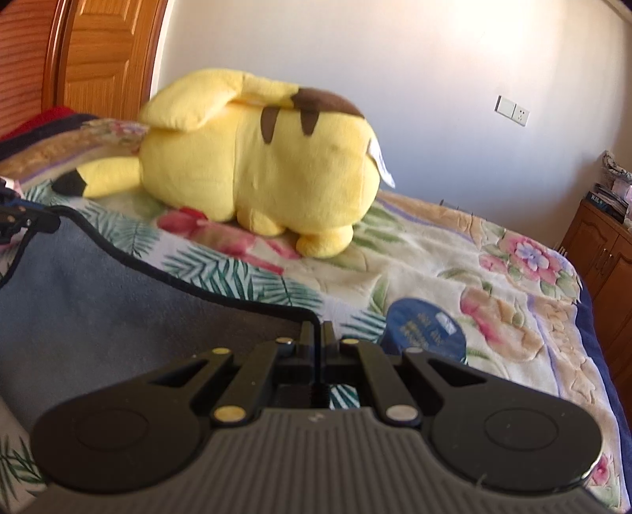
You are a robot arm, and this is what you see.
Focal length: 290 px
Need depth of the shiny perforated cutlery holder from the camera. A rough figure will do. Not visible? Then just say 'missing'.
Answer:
missing
For this image, determine the depth of the surface at [226, 72]. A rough figure will do.
Answer:
Close to 13 inches.
